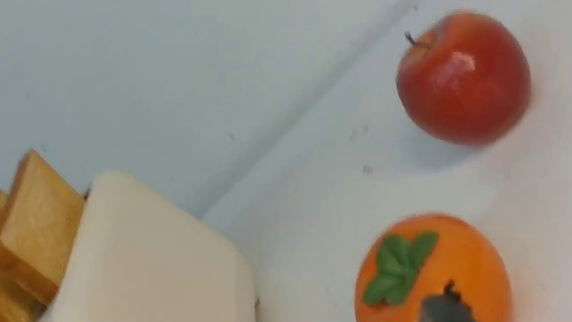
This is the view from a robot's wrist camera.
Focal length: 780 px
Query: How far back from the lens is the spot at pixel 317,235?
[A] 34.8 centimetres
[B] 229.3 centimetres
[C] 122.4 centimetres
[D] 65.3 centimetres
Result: [D] 65.3 centimetres
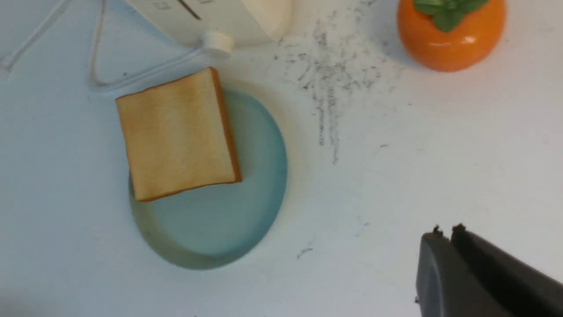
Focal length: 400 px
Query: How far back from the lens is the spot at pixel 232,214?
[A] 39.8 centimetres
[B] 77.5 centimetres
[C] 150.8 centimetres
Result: [A] 39.8 centimetres
